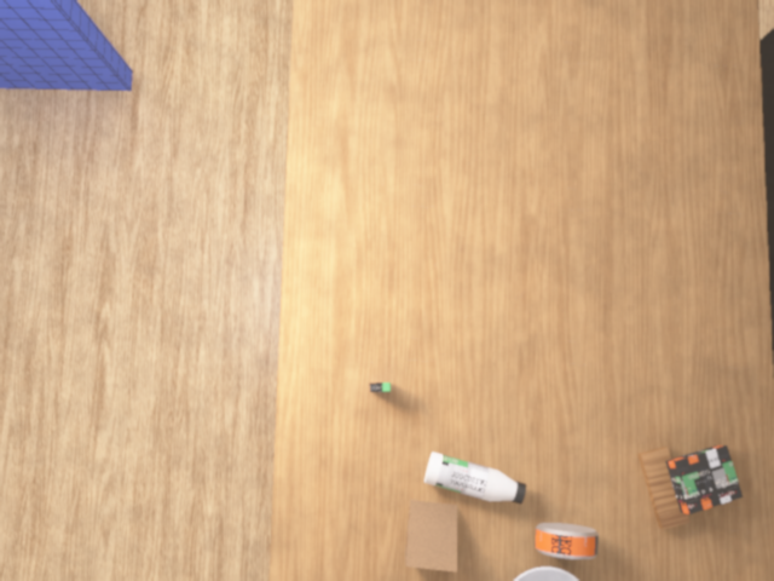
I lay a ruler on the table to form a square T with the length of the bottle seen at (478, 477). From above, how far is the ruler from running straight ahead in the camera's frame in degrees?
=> 15
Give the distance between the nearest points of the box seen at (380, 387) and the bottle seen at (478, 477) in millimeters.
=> 105
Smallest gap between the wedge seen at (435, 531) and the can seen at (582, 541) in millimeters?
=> 110
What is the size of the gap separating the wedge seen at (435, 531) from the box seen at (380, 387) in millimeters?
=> 159
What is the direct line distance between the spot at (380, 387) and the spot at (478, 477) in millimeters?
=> 186
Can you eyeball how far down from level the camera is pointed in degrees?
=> 82
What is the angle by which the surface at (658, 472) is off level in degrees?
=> 0
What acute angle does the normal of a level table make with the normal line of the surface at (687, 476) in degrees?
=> 12
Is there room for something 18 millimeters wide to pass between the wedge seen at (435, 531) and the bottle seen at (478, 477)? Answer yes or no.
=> Yes
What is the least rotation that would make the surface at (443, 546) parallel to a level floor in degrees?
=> 49
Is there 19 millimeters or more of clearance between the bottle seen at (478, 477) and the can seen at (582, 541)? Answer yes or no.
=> Yes
